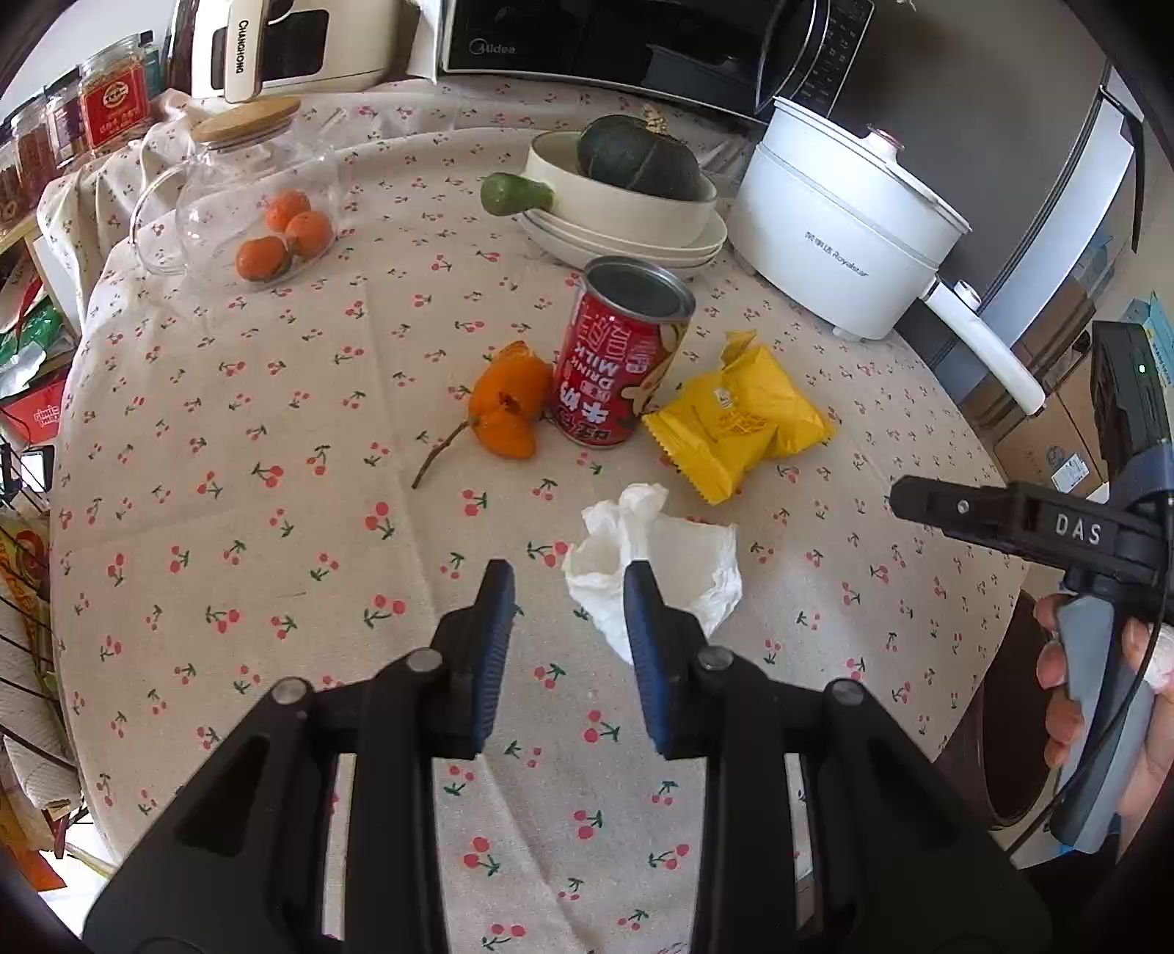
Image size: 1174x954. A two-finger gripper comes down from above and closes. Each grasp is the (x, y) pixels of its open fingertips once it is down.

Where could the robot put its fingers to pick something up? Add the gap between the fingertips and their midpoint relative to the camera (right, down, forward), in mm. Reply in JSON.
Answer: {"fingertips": [[562, 305], [689, 359]], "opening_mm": 66, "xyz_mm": [28, -62, 208]}

